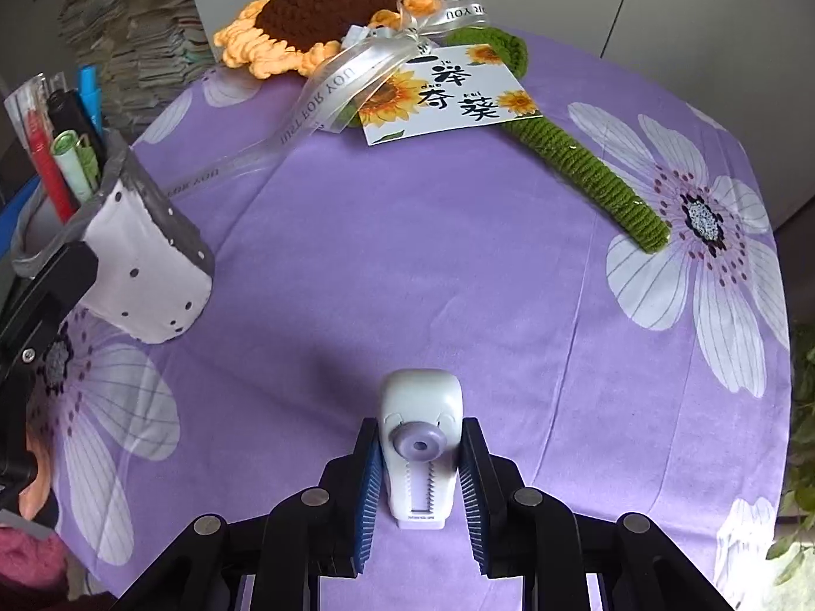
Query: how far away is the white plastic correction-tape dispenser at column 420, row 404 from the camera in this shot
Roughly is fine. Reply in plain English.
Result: Close to 0.11 meters.
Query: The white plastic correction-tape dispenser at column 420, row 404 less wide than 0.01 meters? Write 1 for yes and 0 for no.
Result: 0
